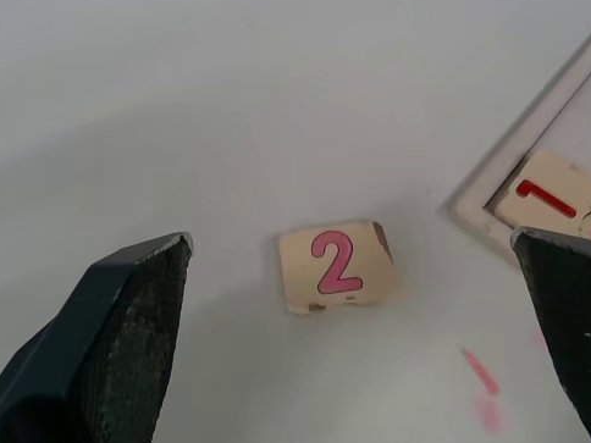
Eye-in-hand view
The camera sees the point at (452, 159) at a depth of 7.0 in.
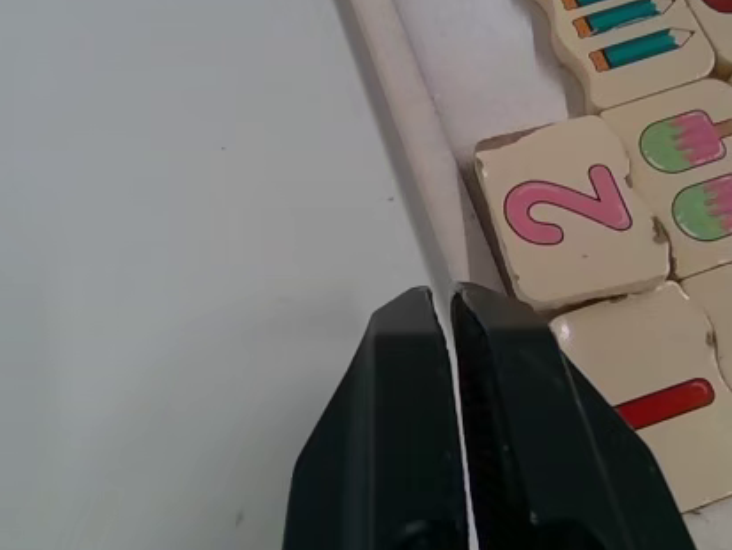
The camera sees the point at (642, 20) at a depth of 5.4 in.
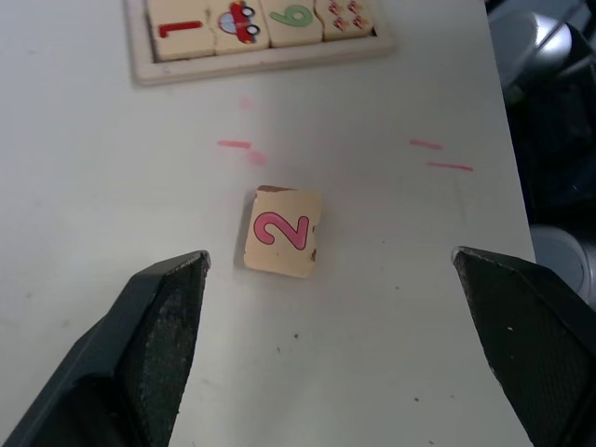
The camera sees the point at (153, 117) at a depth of 6.3 in.
